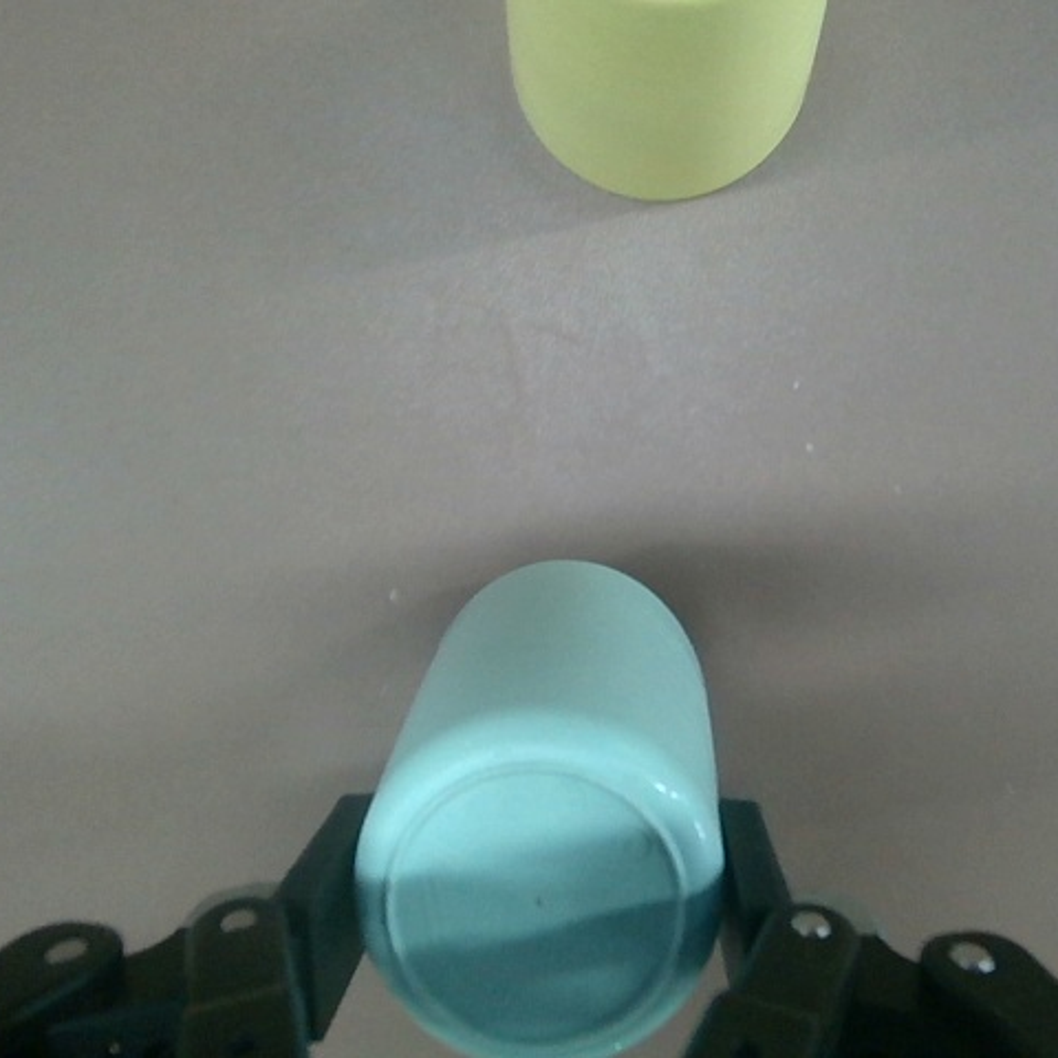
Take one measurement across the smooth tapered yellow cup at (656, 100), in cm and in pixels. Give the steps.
Real size ≈ 6.5 cm
Endpoints: (521, 100), (801, 100)
Size in pixels = 801 - 521 = 280 px
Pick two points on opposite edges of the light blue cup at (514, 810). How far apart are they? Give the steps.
Real size ≈ 5.0 cm
Endpoints: (371, 810), (715, 810)
Size in pixels = 715 - 371 = 344 px
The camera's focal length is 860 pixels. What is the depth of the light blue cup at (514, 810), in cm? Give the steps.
Distance = focal length × real size / size in pixels = 860 × 5.0 / 344 = 12.5 cm
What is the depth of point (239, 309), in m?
0.219
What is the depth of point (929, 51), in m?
0.209
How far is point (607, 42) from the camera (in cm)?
15.4
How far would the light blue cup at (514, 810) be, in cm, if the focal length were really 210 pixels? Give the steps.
Distance = focal length × real size / size in pixels = 210 × 5.0 / 344 = 3.1 cm
